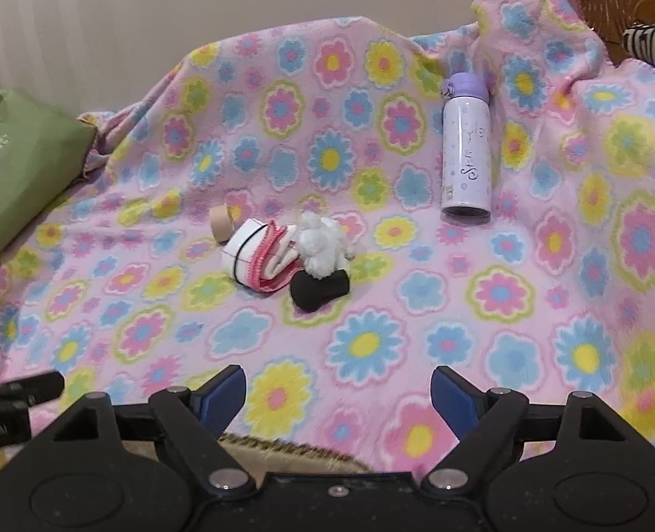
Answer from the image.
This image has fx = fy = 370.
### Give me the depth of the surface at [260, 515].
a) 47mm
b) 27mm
a

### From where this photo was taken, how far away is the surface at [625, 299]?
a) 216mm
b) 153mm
a

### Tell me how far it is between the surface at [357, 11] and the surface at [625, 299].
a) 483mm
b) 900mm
a

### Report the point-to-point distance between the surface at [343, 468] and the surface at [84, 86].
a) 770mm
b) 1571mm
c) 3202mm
a

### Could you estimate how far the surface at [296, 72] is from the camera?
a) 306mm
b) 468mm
b

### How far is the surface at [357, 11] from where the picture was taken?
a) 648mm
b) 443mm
b

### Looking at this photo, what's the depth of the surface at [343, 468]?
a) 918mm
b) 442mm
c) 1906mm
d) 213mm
d

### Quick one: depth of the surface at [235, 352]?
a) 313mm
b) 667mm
a

